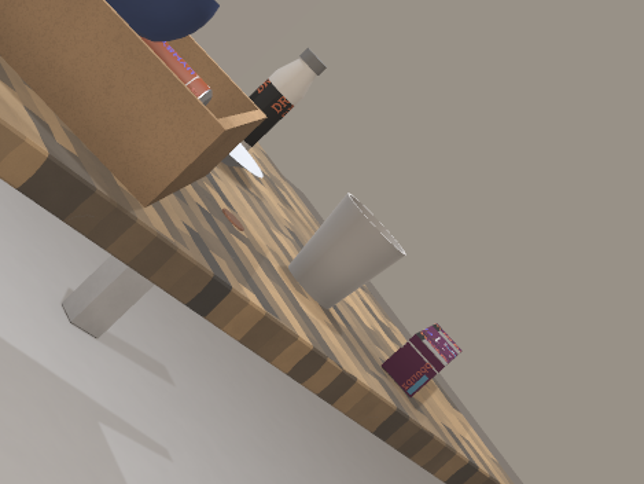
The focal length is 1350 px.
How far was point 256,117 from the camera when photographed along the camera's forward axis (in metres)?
1.10

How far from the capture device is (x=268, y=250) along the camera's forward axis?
3.798 ft

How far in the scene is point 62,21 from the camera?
88.1cm

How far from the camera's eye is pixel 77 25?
881mm

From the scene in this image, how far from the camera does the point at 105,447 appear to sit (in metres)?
2.33

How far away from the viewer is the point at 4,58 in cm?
88.6

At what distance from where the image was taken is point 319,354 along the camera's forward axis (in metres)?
1.01

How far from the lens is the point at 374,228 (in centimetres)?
113.6

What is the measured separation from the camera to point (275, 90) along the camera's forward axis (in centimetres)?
145.4
